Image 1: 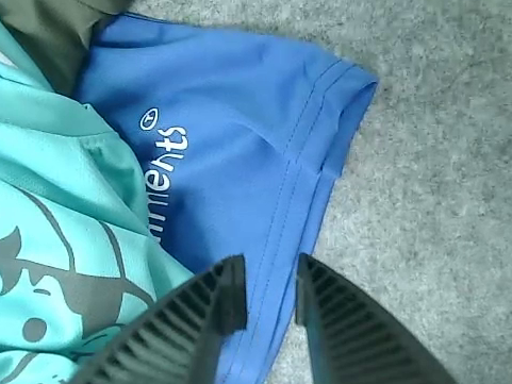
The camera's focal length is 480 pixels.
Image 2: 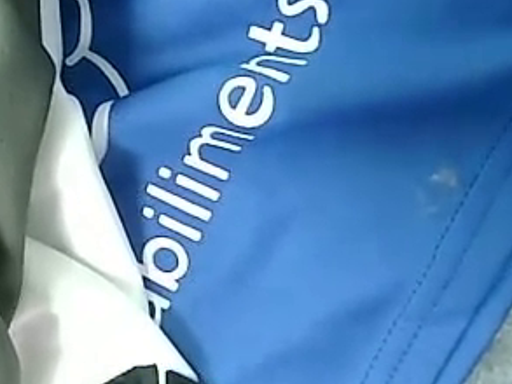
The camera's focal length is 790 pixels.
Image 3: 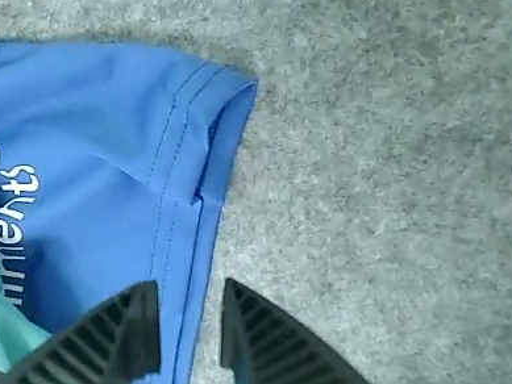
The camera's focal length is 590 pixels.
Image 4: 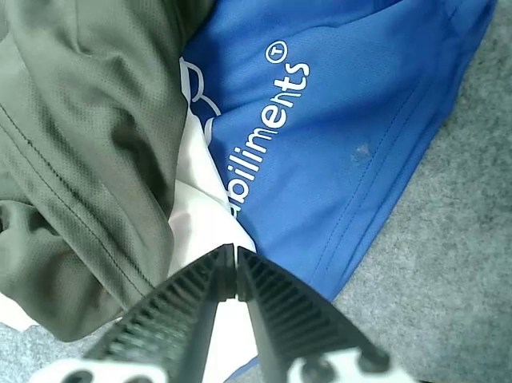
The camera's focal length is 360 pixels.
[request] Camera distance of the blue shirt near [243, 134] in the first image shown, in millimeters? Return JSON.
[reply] {"estimate_mm": 226}
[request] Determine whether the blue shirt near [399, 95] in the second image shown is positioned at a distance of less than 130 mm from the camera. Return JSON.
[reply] {"estimate": false}
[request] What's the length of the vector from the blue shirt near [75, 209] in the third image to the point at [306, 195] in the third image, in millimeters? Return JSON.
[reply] {"estimate_mm": 95}
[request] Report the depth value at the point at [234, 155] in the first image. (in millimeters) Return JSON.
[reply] {"estimate_mm": 235}
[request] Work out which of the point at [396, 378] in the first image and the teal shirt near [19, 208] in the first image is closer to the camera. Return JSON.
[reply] {"estimate": "point at [396, 378] in the first image"}
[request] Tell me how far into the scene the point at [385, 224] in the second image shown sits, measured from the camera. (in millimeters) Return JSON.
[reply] {"estimate_mm": 205}
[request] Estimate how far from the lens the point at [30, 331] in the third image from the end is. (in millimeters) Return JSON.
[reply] {"estimate_mm": 201}
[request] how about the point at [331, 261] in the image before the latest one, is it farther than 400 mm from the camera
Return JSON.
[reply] {"estimate": false}
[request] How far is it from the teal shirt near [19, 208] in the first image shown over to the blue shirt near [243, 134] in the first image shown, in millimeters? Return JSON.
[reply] {"estimate_mm": 99}
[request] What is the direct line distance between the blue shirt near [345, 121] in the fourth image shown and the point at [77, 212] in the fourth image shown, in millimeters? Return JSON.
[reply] {"estimate_mm": 147}
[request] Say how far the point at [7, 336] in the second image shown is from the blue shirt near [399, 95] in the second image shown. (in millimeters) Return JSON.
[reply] {"estimate_mm": 111}
